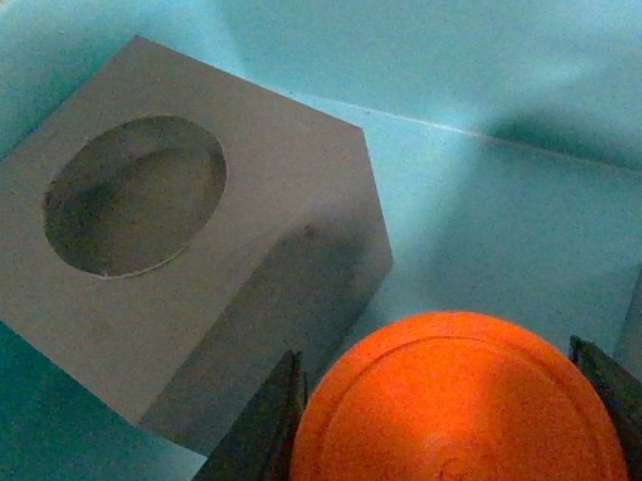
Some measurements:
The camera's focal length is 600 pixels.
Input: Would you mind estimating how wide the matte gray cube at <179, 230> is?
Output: 4.3 inches
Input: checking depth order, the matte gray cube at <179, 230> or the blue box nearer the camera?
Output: The matte gray cube
